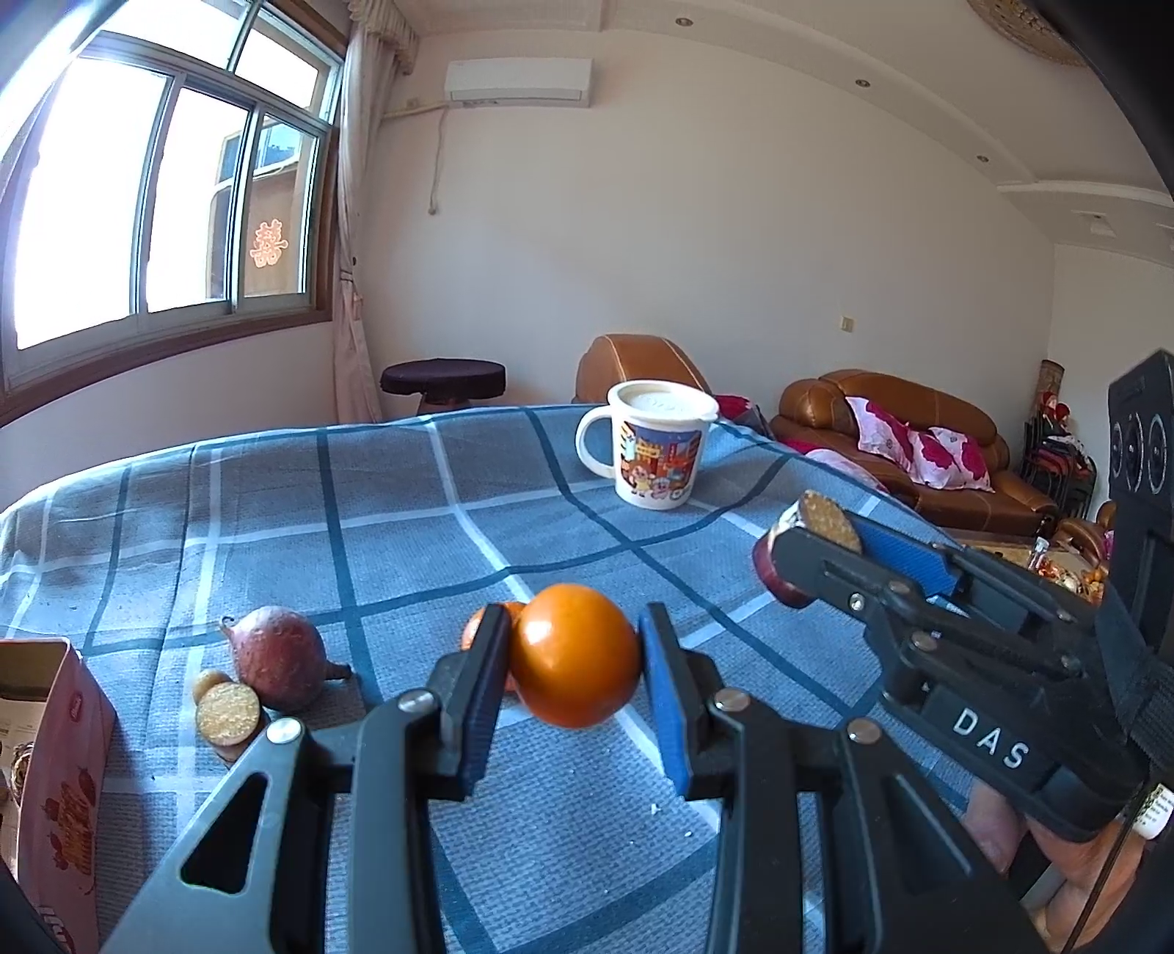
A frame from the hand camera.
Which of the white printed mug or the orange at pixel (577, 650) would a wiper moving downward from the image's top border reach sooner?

The white printed mug

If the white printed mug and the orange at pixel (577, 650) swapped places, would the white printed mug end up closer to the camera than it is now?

Yes

